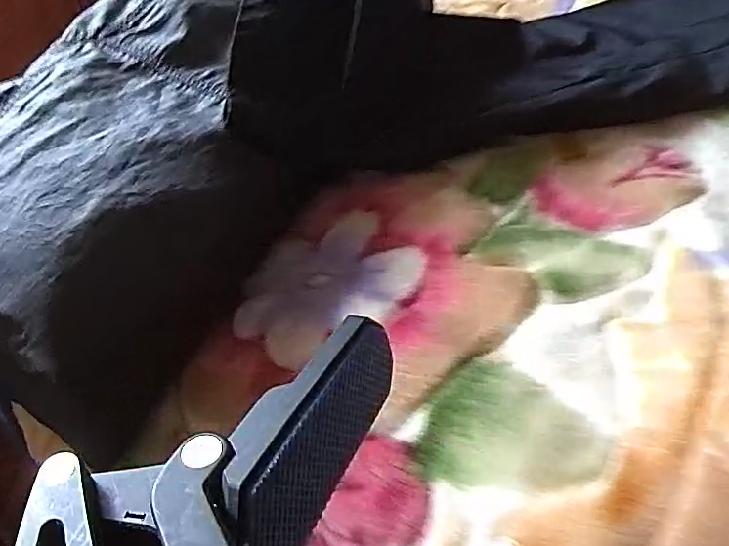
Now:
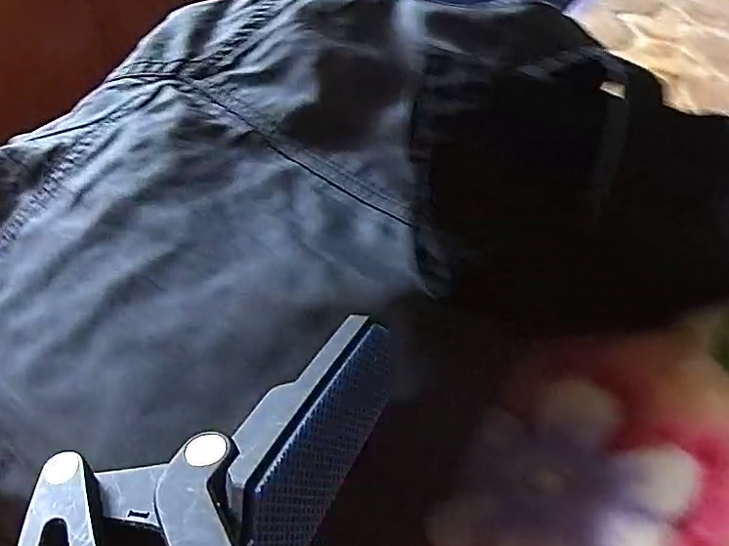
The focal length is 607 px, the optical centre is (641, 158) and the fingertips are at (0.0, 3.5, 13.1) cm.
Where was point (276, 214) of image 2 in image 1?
[145, 102]
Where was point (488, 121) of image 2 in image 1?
[279, 23]
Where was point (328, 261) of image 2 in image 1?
[170, 120]
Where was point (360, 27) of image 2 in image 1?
out of view
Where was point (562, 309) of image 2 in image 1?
[344, 156]
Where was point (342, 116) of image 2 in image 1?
[204, 49]
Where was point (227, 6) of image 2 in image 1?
out of view
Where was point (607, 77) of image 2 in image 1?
out of view
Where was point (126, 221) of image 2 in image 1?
[50, 111]
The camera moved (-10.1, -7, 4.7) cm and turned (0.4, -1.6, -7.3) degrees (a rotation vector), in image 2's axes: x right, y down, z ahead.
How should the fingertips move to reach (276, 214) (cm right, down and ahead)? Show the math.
In image 1: (145, 102)
Lens distortion: too large to triangulate
Estimated depth ≈ 16.8 cm
Right of the camera ≈ -11.7 cm
Down from the camera ≈ 1.8 cm
From the fingertips = (right, down, depth) - fingertips = (-11.7, 1.8, 16.8) - (0.0, 3.5, 13.1) = (-11.7, -1.7, 3.7) cm
Is that point where the fingertips would close? no
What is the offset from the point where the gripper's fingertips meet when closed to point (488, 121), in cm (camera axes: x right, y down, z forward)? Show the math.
In image 1: (279, 23)
Lens distortion: too large to triangulate
Estimated depth ≈ 19.3 cm
Right of the camera = (x - centre x) * depth / focal length = (488 - 641) * 19.3 / 607 = -4.9 cm
Down from the camera = (y - centre y) * depth / focal length = (121 - 158) * 19.3 / 607 = -1.2 cm
From the fingertips = (right, down, depth) - fingertips = (-4.9, -1.2, 19.3) - (0.0, 3.5, 13.1) = (-4.9, -4.7, 6.2) cm
Is that point where the fingertips would close? no
